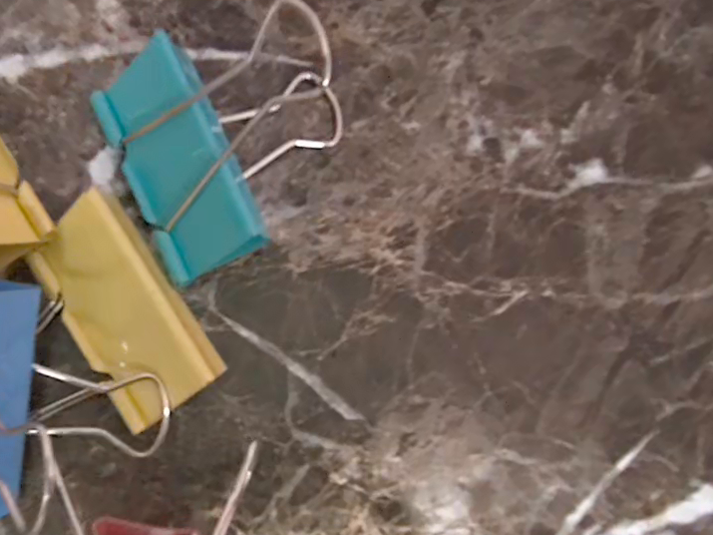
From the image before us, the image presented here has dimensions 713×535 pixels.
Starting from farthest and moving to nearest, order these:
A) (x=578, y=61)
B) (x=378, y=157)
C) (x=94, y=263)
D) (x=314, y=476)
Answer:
(x=578, y=61), (x=378, y=157), (x=314, y=476), (x=94, y=263)

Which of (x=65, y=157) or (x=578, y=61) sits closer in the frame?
(x=65, y=157)

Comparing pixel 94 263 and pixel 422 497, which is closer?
pixel 94 263

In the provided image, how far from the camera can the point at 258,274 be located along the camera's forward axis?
176 millimetres

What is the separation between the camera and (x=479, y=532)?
18.2cm

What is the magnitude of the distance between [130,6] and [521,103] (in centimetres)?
10.9

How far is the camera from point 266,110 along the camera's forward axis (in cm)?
18.3

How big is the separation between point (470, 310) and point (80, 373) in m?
0.10

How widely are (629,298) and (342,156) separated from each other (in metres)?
0.09

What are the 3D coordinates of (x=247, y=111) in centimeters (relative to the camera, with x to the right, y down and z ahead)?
(-2.9, -3.8, 18.1)

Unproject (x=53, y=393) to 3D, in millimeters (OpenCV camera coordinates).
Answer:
(-74, 29, 152)

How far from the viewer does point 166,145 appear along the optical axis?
160 mm

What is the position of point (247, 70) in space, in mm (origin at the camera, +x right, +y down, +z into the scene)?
(-30, -49, 185)

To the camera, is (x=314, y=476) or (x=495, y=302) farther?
(x=495, y=302)

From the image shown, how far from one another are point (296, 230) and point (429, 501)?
73 mm

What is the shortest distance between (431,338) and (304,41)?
0.08 m

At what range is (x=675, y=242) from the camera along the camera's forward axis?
21.7cm

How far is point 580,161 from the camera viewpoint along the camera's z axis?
213 millimetres

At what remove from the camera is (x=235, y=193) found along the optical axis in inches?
6.18

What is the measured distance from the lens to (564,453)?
0.19m

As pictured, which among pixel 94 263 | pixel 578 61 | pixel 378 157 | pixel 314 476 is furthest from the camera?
pixel 578 61

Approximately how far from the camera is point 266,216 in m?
0.18
